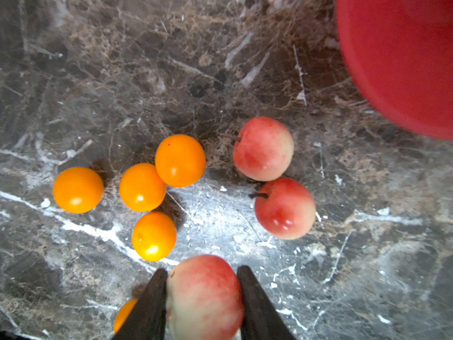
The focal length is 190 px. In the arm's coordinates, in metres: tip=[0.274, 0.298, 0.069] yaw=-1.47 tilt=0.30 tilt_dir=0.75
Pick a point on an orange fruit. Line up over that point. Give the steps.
Orange fruit: pixel (180, 157)
Where the gripper would land: (204, 278)
Gap right in the image ≈ -0.020 m
Gap up in the image ≈ 0.050 m
Image right, in the arm's axes = (cos(yaw), sin(yaw)) = (cos(-1.47), sin(-1.47)) = (0.101, -0.995)
Image up, in the arm's axes = (-sin(yaw), cos(yaw)) = (0.995, 0.101)
Move = gap right × image right + gap up × image up = -0.020 × (0.101, -0.995) + 0.050 × (0.995, 0.101) = (0.048, 0.025) m
Target = tip + move = (0.274, 0.298) + (0.048, 0.025) = (0.322, 0.323) m
Length of the move = √(0.048² + 0.025²) = 0.054 m
Lined up before the move (within 0.02 m)? 0.054 ≥ 0.02, so no
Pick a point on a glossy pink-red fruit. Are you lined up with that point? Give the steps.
Glossy pink-red fruit: pixel (204, 306)
Where the gripper would land: (204, 278)
Gap right in the image ≈ 0.005 m
Gap up in the image ≈ 0.007 m, ignoring height (the point only appears below the landing spot because of the viewpoint)
Image right, in the arm's axes = (cos(yaw), sin(yaw)) = (cos(-1.47), sin(-1.47)) = (0.101, -0.995)
Image up, in the arm's axes = (-sin(yaw), cos(yaw)) = (0.995, 0.101)
Move = gap right × image right + gap up × image up = 0.005 × (0.101, -0.995) + 0.007 × (0.995, 0.101) = (0.007, -0.004) m
Target = tip + move = (0.274, 0.298) + (0.007, -0.004) = (0.281, 0.294) m
Length of the move = √(0.007² + (-0.004)²) = 0.008 m
Lined up (within 0.02 m)? 0.008 < 0.02, so yes
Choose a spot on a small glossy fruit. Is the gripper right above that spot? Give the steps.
Small glossy fruit: pixel (78, 187)
Where the gripper would land: (204, 278)
Gap right in the image ≈ -0.099 m
Gap up in the image ≈ 0.027 m
Image right, in the arm's axes = (cos(yaw), sin(yaw)) = (cos(-1.47), sin(-1.47)) = (0.101, -0.995)
Image up, in the arm's axes = (-sin(yaw), cos(yaw)) = (0.995, 0.101)
Move = gap right × image right + gap up × image up = -0.099 × (0.101, -0.995) + 0.027 × (0.995, 0.101) = (0.017, 0.101) m
Target = tip + move = (0.274, 0.298) + (0.017, 0.101) = (0.291, 0.399) m
Length of the move = √(0.017² + 0.101²) = 0.102 m
Lined up (within 0.02 m)? 0.102 ≥ 0.02, so no
